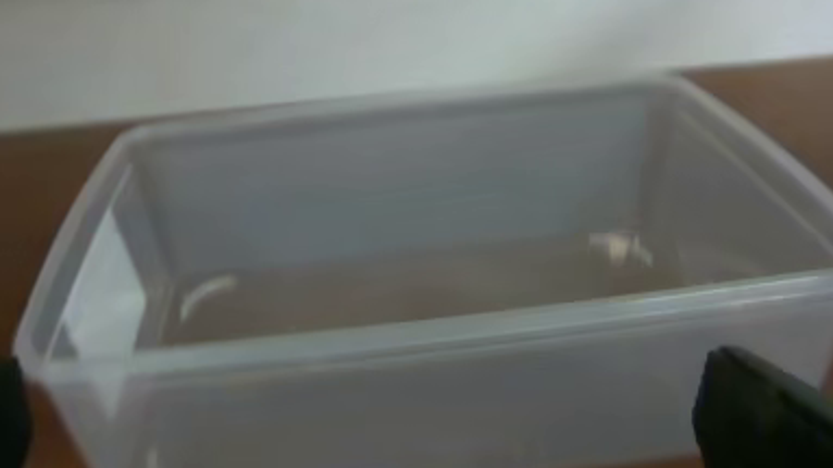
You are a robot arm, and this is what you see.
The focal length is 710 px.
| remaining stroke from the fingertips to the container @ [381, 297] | 0.249 m. |
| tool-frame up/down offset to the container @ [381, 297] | Down 0.184 m. |
